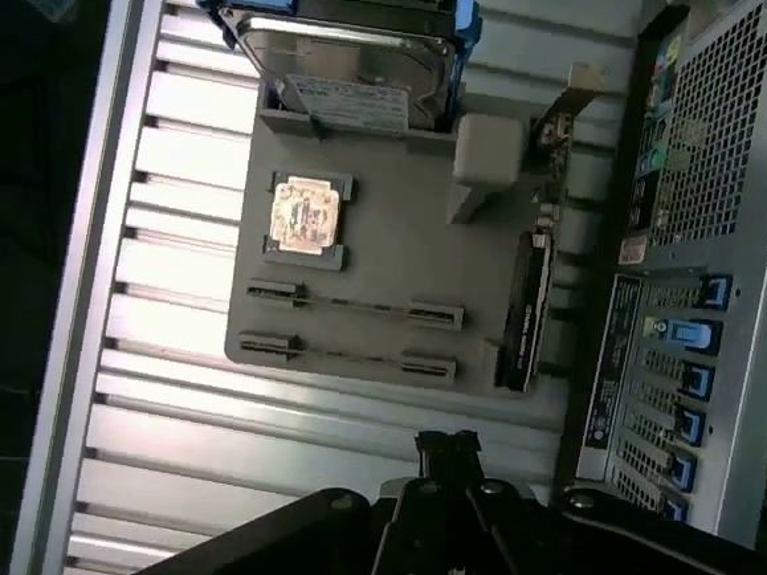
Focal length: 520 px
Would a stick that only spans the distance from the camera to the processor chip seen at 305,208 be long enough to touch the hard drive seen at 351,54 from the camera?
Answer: yes
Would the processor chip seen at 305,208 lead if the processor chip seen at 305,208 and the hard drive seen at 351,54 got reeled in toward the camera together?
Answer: no
